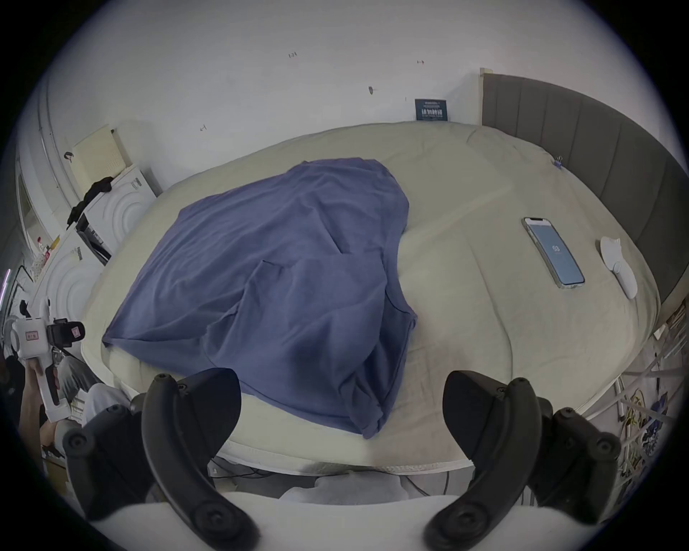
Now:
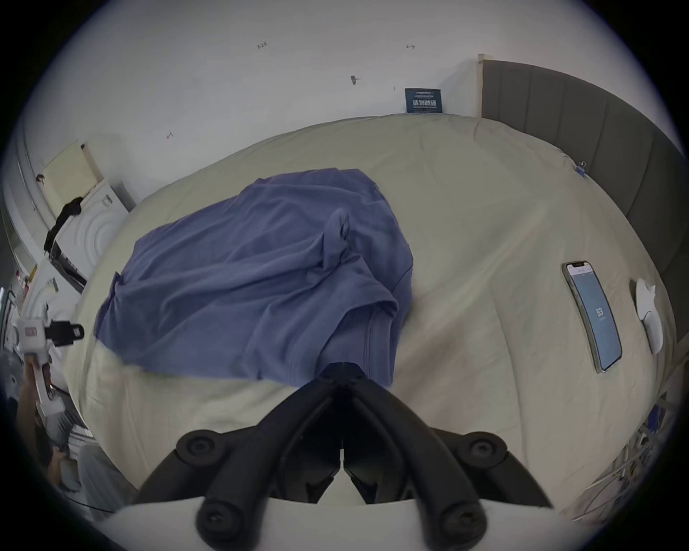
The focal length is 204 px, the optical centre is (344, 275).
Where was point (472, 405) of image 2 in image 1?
[450, 275]
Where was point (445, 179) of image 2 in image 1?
[437, 166]
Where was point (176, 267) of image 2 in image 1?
[235, 217]
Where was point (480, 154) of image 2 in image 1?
[469, 152]
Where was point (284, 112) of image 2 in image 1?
[310, 116]
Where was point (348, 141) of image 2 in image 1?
[367, 141]
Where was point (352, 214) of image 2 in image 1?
[371, 183]
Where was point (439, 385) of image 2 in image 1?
[428, 262]
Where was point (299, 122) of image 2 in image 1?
[322, 125]
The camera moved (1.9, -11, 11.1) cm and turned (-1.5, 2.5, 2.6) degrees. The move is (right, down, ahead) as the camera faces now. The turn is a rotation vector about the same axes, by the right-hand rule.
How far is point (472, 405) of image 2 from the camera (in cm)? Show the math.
In image 1: (450, 275)
Lens distortion: too large to triangulate
Depth by eye ≈ 11.4 cm
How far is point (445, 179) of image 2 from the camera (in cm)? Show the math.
In image 1: (437, 166)
Lens distortion: too large to triangulate
Depth by eye ≈ 27.7 cm
